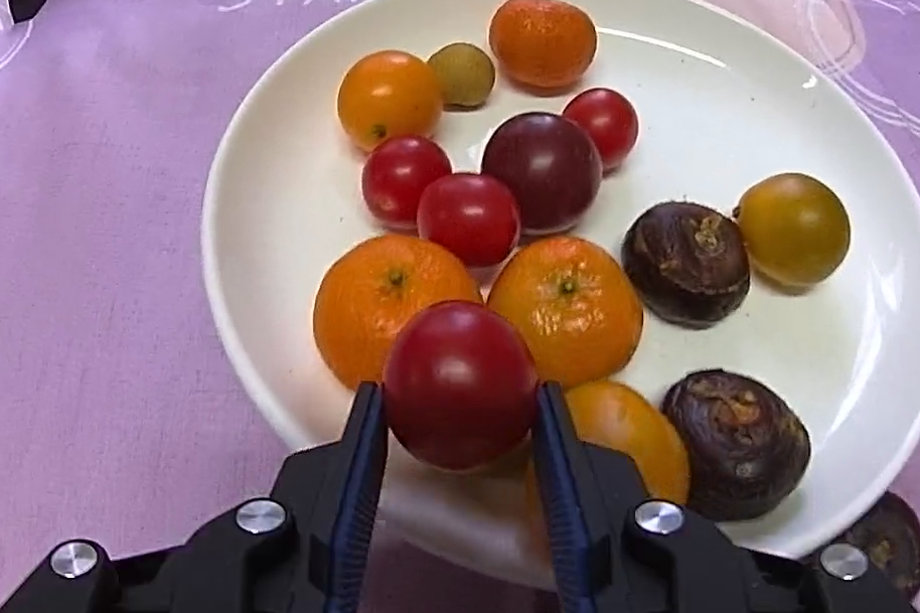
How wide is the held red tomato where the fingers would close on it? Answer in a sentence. The estimated width of the held red tomato is 2.8 centimetres.
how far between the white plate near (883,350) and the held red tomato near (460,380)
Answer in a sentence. Measured point to point, the white plate and the held red tomato are 15.8 centimetres apart.
